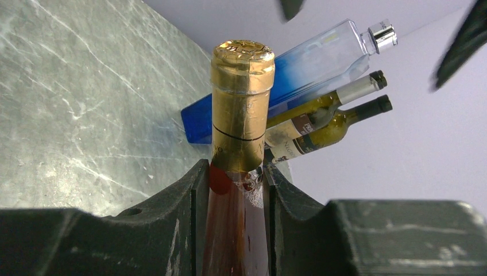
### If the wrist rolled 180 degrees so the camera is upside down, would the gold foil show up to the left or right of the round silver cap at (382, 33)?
right

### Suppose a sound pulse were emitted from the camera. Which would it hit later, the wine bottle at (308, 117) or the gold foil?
the wine bottle

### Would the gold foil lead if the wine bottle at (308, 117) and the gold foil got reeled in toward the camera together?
yes

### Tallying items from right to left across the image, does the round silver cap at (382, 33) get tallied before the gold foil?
yes

